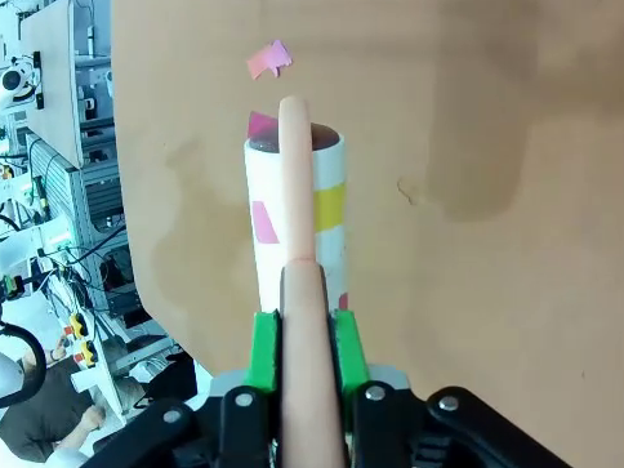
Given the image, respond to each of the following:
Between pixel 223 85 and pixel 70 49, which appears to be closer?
pixel 223 85

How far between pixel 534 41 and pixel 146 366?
2.158m

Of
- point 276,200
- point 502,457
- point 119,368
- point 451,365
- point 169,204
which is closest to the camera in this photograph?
point 502,457

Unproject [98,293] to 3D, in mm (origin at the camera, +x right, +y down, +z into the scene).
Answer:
(-836, 232, 1696)

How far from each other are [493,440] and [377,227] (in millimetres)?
261

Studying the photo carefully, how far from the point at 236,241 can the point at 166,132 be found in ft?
0.593

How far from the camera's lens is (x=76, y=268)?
5.490ft

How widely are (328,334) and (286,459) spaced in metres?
0.045

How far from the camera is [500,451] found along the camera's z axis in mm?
86

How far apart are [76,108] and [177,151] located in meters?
1.072

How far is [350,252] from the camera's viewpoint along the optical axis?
0.375 m

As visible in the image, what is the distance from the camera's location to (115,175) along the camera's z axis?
161.6cm

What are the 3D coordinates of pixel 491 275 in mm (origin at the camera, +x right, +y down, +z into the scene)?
(114, 26, 282)

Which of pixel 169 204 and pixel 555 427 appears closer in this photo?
pixel 555 427

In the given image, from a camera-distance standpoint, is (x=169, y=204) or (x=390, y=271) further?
(x=169, y=204)

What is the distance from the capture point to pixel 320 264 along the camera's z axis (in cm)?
16.8

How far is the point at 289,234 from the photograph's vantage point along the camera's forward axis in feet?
0.545

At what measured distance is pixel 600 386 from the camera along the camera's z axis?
237 millimetres

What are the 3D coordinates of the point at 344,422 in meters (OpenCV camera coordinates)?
(0.008, 0.047, 0.110)

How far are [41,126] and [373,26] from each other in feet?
6.698

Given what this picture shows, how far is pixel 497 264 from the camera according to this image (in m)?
0.277

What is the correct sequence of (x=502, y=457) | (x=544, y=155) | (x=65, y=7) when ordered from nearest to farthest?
1. (x=502, y=457)
2. (x=544, y=155)
3. (x=65, y=7)

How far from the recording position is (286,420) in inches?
4.29
